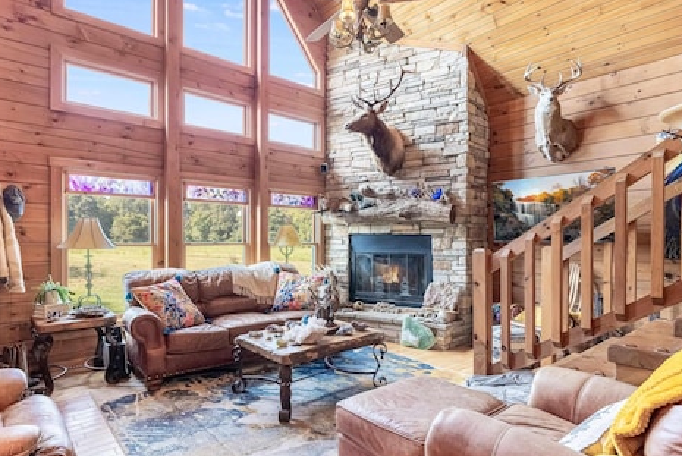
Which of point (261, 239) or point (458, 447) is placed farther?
point (261, 239)

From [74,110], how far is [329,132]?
355cm

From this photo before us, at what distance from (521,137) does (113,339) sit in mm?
5153

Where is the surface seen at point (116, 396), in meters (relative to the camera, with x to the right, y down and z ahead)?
(-1.88, 1.41, 3.17)

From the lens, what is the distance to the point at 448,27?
5.30m

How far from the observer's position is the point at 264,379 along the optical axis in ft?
10.9

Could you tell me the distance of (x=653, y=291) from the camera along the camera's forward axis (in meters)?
2.46

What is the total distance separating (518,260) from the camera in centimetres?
512

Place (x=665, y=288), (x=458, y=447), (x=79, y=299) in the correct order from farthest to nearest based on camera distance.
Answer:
(x=79, y=299) > (x=665, y=288) > (x=458, y=447)

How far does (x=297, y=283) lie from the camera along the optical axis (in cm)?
478

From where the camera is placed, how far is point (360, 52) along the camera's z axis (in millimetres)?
6276

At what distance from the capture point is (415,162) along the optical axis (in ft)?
18.4

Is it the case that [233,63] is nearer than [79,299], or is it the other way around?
[79,299]

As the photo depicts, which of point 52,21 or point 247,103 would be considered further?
point 247,103

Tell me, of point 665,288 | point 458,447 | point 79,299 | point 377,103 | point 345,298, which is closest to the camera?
point 458,447

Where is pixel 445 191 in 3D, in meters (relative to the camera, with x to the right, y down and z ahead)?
(1.30, -0.45, 5.29)

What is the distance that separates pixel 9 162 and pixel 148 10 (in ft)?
8.01

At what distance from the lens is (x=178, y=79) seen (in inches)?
195

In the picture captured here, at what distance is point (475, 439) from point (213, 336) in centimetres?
281

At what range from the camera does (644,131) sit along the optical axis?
443 centimetres

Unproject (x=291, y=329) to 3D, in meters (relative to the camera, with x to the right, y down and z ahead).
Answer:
(-0.43, 0.86, 3.36)

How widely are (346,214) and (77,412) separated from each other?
160 inches

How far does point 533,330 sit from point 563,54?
136 inches
